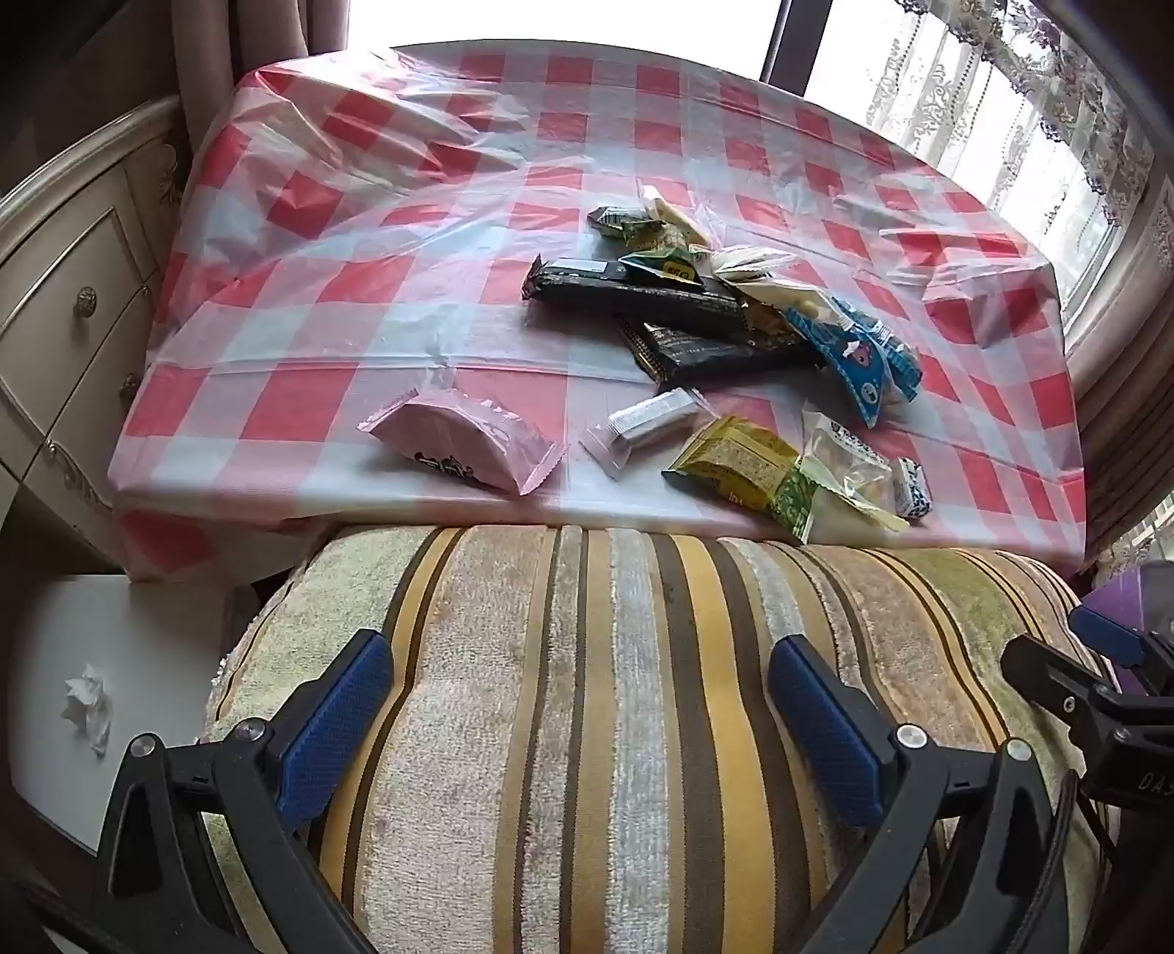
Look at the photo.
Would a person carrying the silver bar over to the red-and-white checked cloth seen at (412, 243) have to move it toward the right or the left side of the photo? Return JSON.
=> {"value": "left"}
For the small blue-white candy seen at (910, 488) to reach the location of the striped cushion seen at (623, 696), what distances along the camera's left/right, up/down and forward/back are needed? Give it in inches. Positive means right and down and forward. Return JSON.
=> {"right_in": -6.6, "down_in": 2.2, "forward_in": -3.7}
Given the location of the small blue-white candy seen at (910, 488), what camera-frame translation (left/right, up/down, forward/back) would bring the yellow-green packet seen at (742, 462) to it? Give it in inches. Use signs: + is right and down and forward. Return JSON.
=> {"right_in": 4.3, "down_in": 0.3, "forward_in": 0.5}
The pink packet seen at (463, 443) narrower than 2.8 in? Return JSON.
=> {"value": true}
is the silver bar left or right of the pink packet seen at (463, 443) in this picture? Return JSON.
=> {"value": "right"}
